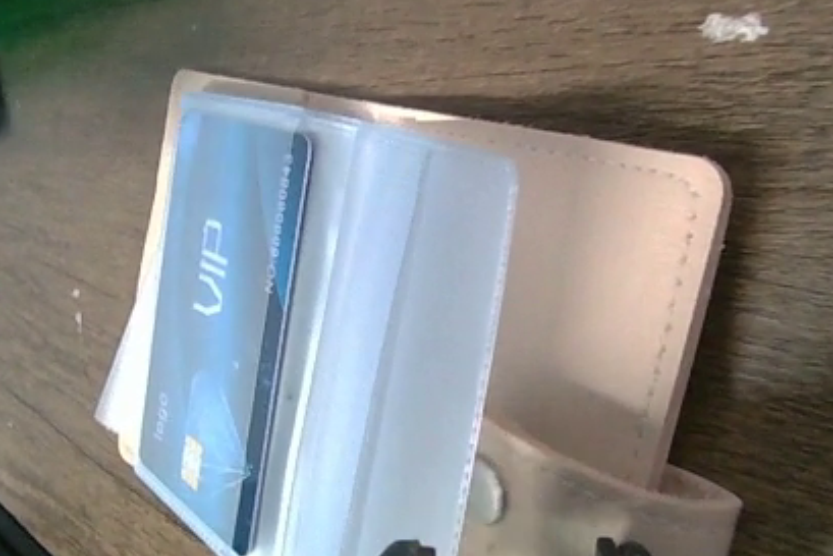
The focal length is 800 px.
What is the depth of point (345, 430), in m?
0.132
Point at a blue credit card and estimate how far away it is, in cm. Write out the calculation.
Position in the image: (237, 172)
Endpoints: (194, 513), (247, 124)
Span in pixels = √((247 − 194)² + (513 − 124)²) = 393 px
Physical span ≈ 8.5 cm
Distance from the camera = focal length × physical span ÷ span in pixels = 800 × 8.5 ÷ 393 = 17.3 cm
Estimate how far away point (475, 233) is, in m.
0.106
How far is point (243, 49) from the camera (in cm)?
18.7
